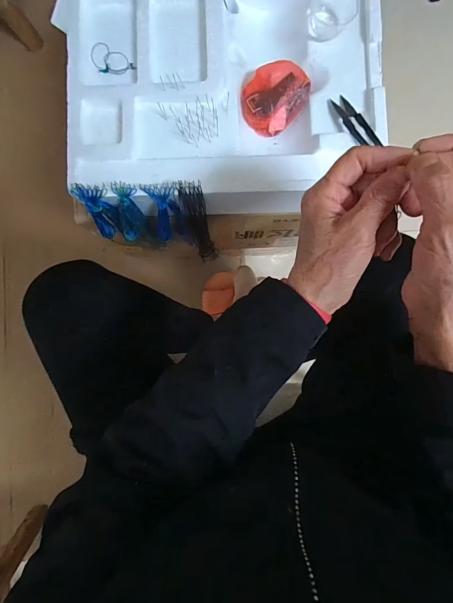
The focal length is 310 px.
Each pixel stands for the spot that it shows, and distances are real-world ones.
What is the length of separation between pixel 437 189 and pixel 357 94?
0.959 feet

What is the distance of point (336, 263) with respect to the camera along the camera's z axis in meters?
0.217

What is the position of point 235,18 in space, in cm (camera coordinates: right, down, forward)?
(1.2, -37.6, 40.4)

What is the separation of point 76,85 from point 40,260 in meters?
0.842

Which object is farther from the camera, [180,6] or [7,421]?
[7,421]

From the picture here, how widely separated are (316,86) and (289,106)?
1.87 inches

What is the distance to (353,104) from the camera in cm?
38.6

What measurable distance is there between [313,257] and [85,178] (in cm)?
30.9

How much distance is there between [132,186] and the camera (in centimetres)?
37.5

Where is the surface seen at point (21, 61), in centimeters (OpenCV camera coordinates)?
(-66.8, -78.6, 100.7)

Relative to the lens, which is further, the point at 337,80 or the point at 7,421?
the point at 7,421

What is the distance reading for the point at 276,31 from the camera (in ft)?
1.359

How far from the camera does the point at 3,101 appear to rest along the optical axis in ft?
3.296

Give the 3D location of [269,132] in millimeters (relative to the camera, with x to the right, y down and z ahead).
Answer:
(57, -224, 407)

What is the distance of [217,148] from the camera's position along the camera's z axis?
1.312 ft

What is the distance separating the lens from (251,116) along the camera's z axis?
0.398 m

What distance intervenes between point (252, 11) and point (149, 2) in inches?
5.37

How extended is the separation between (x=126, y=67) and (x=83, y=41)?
0.061 m

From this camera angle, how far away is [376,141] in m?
0.370

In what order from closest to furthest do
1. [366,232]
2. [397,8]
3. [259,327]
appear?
[366,232], [259,327], [397,8]

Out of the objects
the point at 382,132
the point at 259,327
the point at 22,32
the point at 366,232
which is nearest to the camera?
the point at 366,232

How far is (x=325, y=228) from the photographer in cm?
22.0
